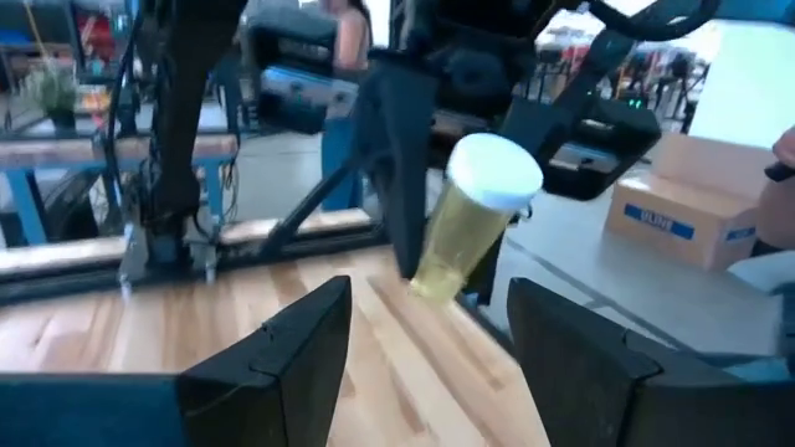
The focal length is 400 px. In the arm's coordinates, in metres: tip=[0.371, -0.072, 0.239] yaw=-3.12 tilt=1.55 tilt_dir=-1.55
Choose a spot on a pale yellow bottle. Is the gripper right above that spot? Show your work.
Pale yellow bottle: pixel (495, 175)
Going straight down, the gripper lands: below the image
Offset right in the image ≈ 0.016 m
Offset up in the image ≈ 0.019 m
Image right, in the arm's axes = (cos(yaw), sin(yaw)) = (cos(-3.12), sin(-3.12)) = (-1.000, -0.022)
Image up, in the arm's axes = (-sin(yaw), cos(yaw)) = (0.022, -1.000)
Move = offset right * image right + offset up * image up = 0.016 * (-1.000, -0.022) + 0.019 * (0.022, -1.000) = (-0.016, -0.019) m
Target = tip + move = (0.371, -0.072) + (-0.016, -0.019) = (0.355, -0.091) m
Length of the move = sqrt((-0.016)^2 + (-0.019)^2) = 0.025 m
Lined up (within 0.02 m)? 0.025 >= 0.02, so no
